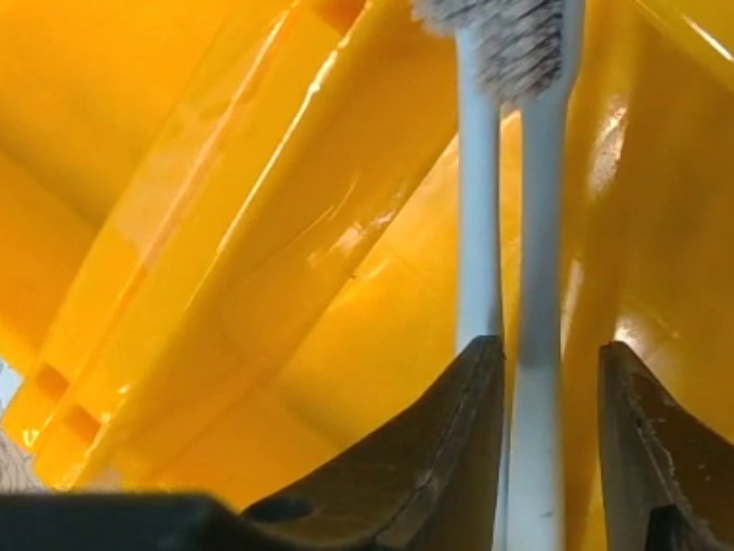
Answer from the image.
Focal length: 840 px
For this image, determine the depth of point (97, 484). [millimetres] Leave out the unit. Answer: 173
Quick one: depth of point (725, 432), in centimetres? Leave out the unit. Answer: 18.5
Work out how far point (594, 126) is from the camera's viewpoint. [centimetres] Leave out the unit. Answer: 18.0
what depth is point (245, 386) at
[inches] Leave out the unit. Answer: 8.7
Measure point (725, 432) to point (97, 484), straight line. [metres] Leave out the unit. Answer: 0.134
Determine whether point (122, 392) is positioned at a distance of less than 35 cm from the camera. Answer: yes
